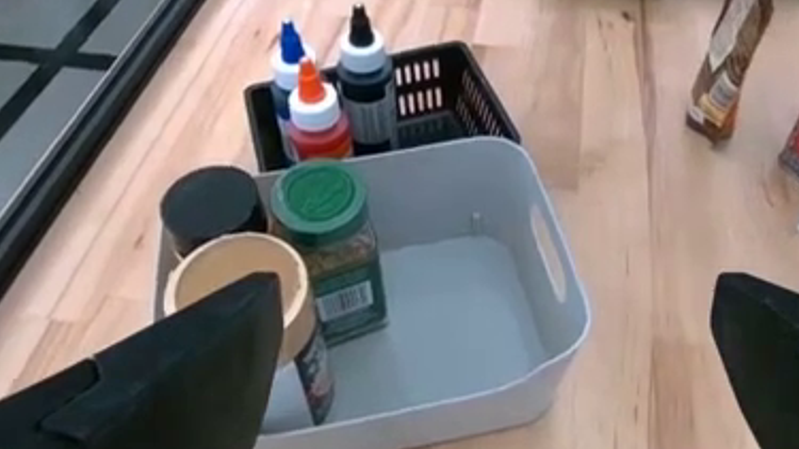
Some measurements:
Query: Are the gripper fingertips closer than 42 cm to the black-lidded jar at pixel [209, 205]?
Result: Yes
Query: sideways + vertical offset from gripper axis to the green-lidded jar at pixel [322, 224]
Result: The sideways and vertical offset from the gripper's axis to the green-lidded jar at pixel [322, 224] is 6.3 cm left and 6.5 cm down.
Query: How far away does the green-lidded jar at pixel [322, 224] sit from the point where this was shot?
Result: Somewhere near 30.8 cm.
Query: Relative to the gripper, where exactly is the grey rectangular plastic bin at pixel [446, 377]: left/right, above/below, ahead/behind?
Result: Travel 0.8 cm left, 16.8 cm down and 21.9 cm forward.
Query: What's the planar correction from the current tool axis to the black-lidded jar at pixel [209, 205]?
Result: The sideways and vertical offset from the gripper's axis to the black-lidded jar at pixel [209, 205] is 11.3 cm left and 5.6 cm down.
